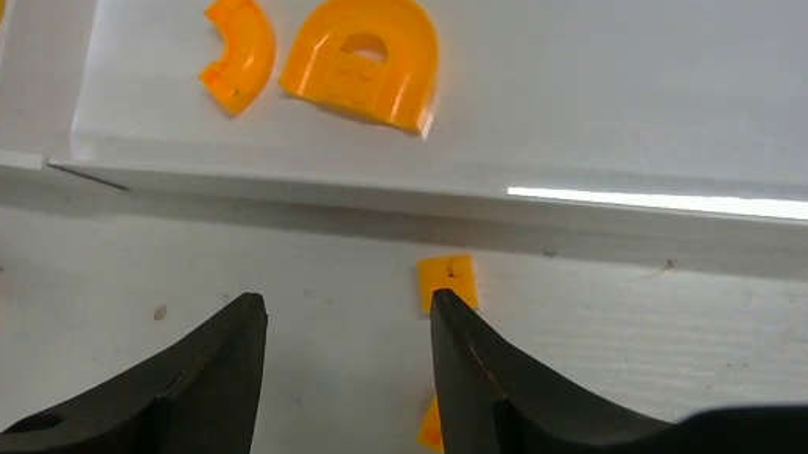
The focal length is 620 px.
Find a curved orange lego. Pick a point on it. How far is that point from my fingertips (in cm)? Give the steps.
Where the fingertips would meet: at (347, 304), depth ≈ 14.9 cm
Curved orange lego: at (363, 56), depth ≈ 20.0 cm
Forward = object depth - fingertip depth = 20.0 - 14.9 = 5.1 cm
Right of the fingertips ≈ 0.3 cm
Down from the fingertips ≈ -7.4 cm
Distance = sqrt(forward^2 + right^2 + down^2) = sqrt(5.1^2 + 0.3^2 + (-7.4)^2) = 9.0 cm
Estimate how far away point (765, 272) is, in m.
0.167
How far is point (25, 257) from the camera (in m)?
0.225
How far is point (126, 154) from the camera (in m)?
0.217
